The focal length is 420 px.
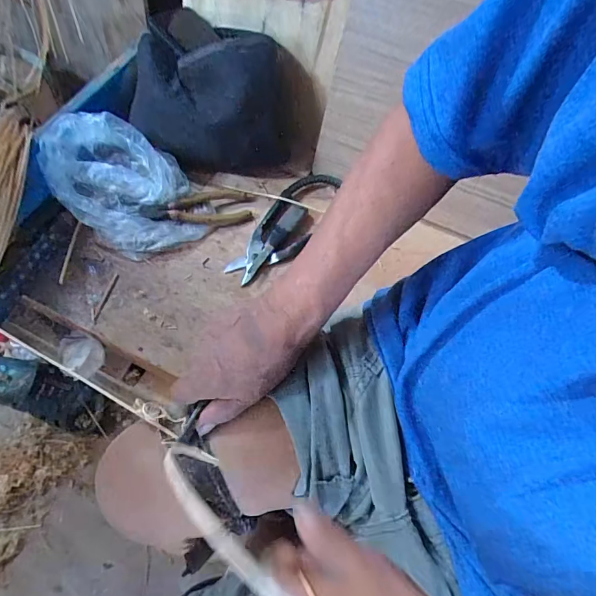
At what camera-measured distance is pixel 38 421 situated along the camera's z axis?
719 mm

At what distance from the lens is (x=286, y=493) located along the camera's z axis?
14.33 inches

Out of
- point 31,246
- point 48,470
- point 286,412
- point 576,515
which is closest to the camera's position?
point 576,515

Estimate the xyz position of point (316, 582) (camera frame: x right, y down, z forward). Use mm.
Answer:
(11, 167, 241)

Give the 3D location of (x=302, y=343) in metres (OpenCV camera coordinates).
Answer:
(0.003, 0.037, 0.338)

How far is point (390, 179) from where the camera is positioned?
318 millimetres

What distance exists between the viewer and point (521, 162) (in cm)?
32.4

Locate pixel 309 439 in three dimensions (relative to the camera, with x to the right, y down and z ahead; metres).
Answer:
(0.009, 0.115, 0.337)

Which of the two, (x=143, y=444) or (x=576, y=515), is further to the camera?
(x=143, y=444)

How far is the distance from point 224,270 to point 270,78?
278 millimetres

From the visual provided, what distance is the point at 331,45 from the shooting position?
0.576 metres

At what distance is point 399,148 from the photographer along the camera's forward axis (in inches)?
12.33

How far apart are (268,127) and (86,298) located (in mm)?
358

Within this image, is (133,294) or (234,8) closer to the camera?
(133,294)

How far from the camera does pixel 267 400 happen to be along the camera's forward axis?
352 mm

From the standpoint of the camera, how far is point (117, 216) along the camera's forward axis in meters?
0.553

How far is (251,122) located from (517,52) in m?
0.441

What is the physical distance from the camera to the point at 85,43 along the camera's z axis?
0.798 metres

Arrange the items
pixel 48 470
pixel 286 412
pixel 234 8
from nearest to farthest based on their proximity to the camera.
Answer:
pixel 286 412 < pixel 234 8 < pixel 48 470

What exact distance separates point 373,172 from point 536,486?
23.1 centimetres

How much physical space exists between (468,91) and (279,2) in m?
0.397

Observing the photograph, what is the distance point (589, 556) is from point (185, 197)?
0.549m
